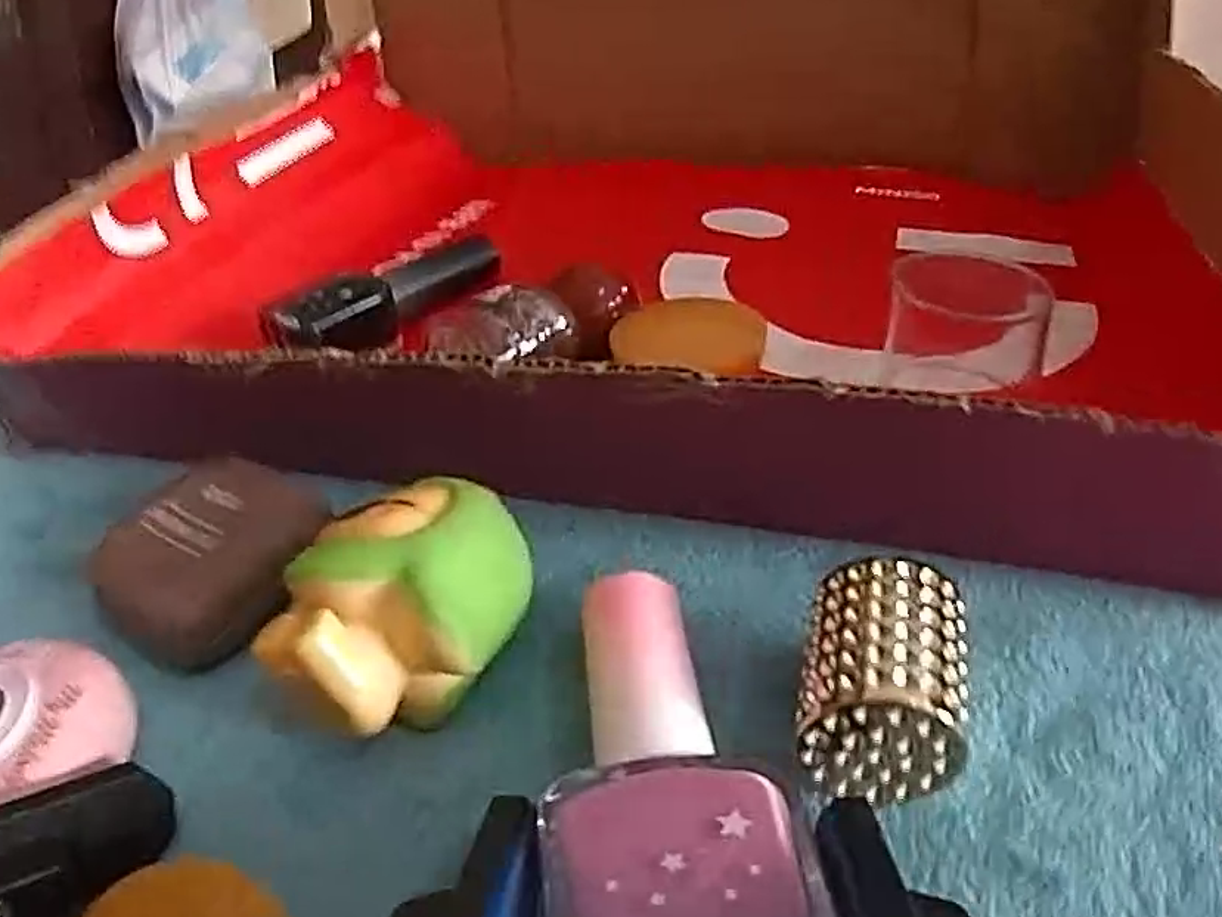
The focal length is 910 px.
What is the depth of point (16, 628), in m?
0.173
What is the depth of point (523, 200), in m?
0.351
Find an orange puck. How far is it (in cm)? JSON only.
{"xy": [692, 331], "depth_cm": 20.7}
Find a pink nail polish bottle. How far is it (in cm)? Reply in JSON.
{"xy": [685, 905], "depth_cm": 10.2}
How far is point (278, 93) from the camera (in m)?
0.312
